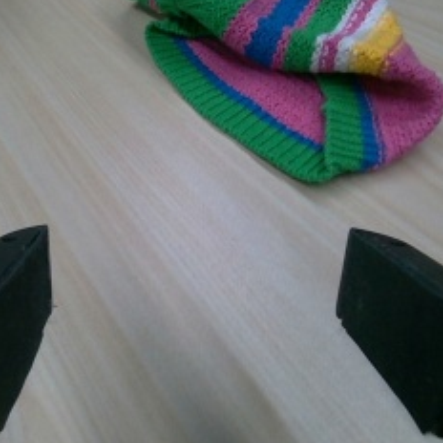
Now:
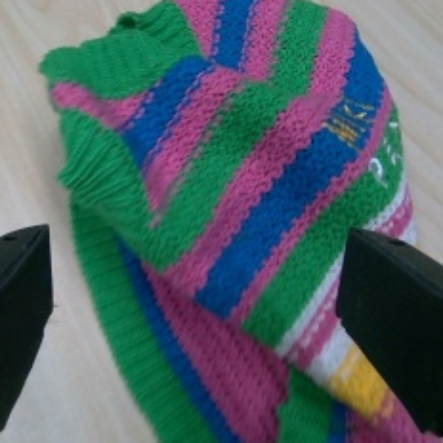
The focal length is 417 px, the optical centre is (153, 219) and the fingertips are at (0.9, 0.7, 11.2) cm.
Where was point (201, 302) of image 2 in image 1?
[249, 55]
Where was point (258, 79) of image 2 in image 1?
out of view
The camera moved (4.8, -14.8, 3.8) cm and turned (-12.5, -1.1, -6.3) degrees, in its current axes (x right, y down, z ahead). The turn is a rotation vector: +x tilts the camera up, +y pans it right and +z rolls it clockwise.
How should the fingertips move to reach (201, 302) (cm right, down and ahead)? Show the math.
Match in image 1: (249, 55)
Lens distortion: small
With the camera's turn undone = (249, 55) rotated by (12.5, 1.1, 6.3) degrees = (295, -49)
Disparity in y = -49 − 302 = -351 px
Pixels from centre = -49 − 219 = -268 px
Depth = (focal length × move down − pixels from centre × move ahead) ÷ disparity = (417 × (-14.8) − (-268) × 3.8) ÷ (-351) = (-6171.6 − (-1018.4)) ÷ (-351) = -5153.2 ÷ (-351) = 14.7 cm
Right of the camera = (x − centre x) × depth ÷ focal length = (201 − 153) × 14.7 ÷ 417 = 1.7 cm
Down from the camera = (y − centre y) × depth ÷ focal length = (302 − 219) × 14.7 ÷ 417 = 2.9 cm
Offset = (right, down, depth) − fingertips = (1.7, 2.9, 14.7) − (0.9, 0.7, 11.2) = (0.8, 2.2, 3.5) cm
Would the fingertips close on that exact spot? no
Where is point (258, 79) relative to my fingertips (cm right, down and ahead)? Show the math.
Match in image 1: out of view, so can't triangulate
Depth by eye ≈ 17.9 cm
Right of the camera = (x − centre x) × depth ÷ focal length = (258 − 153) × 17.9 ÷ 417 = 4.5 cm
Down from the camera = (y − centre y) × depth ÷ focal length = (79 − 219) × 17.9 ÷ 417 = -6.0 cm
Offset = (right, down, depth) − fingertips = (4.5, -6.0, 17.9) − (0.9, 0.7, 11.2) = (3.6, -6.7, 6.7) cm
Would the fingertips close on that exact spot? no
